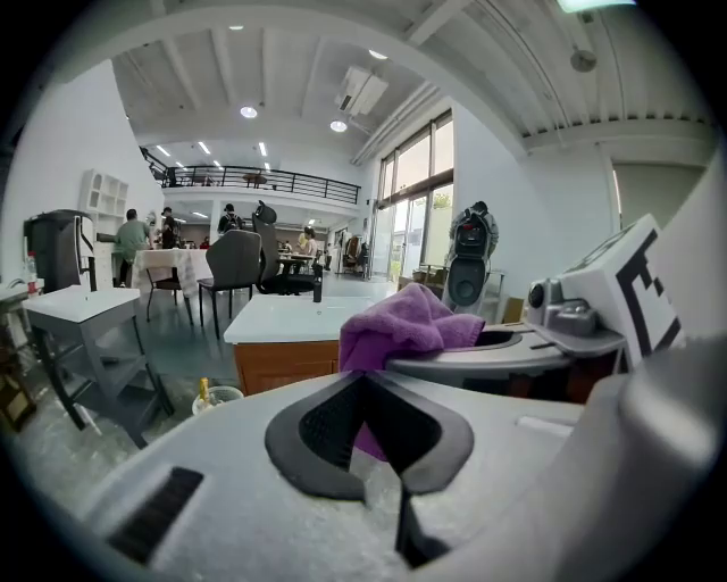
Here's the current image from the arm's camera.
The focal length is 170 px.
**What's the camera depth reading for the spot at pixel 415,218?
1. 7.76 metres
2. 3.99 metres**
2

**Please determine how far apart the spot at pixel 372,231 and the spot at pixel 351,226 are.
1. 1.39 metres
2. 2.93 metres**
1

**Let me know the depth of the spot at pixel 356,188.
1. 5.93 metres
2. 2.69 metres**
1

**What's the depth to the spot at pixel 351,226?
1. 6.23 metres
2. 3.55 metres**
1

